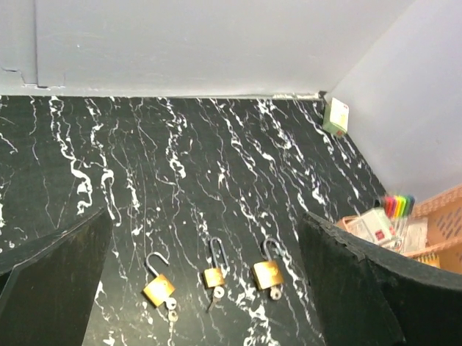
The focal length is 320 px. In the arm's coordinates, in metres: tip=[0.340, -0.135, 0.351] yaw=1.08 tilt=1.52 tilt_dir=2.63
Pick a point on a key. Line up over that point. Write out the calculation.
Key: at (218, 290)
Where the gripper would land: (103, 339)
Offset right in the image: about 0.155 m
Offset up in the image: about 0.077 m
Image right, in the arm's axes = (cos(yaw), sin(yaw)) = (cos(1.08), sin(1.08)) = (0.471, 0.882)
Image up, in the arm's axes = (-sin(yaw), cos(yaw)) = (-0.882, 0.471)
Move = offset right * image right + offset up * image up = 0.155 * (0.471, 0.882) + 0.077 * (-0.882, 0.471) = (0.005, 0.173) m
Goal = tip + move = (0.340, -0.135) + (0.005, 0.173) = (0.345, 0.038) m
Length of the move = sqrt(0.005^2 + 0.173^2) = 0.173 m
Lined up already (within 0.02 m)? 0.173 >= 0.02, so no
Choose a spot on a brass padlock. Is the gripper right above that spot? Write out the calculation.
Brass padlock: at (268, 275)
Where the gripper would land: (103, 339)
Offset right in the image: about 0.240 m
Offset up in the image: about 0.109 m
Image right, in the arm's axes = (cos(yaw), sin(yaw)) = (cos(1.08), sin(1.08)) = (0.471, 0.882)
Image up, in the arm's axes = (-sin(yaw), cos(yaw)) = (-0.882, 0.471)
Move = offset right * image right + offset up * image up = 0.240 * (0.471, 0.882) + 0.109 * (-0.882, 0.471) = (0.017, 0.263) m
Goal = tip + move = (0.340, -0.135) + (0.017, 0.263) = (0.357, 0.128) m
Length of the move = sqrt(0.017^2 + 0.263^2) = 0.264 m
Lined up (within 0.02 m)? 0.264 >= 0.02, so no
